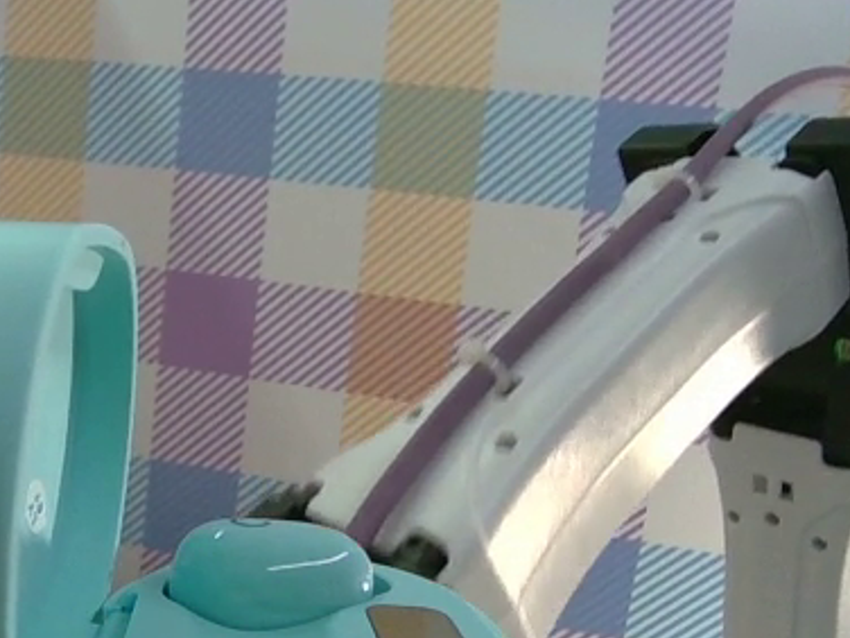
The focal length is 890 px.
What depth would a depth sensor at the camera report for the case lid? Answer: 5.4 cm
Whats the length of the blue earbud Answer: 2.0 cm
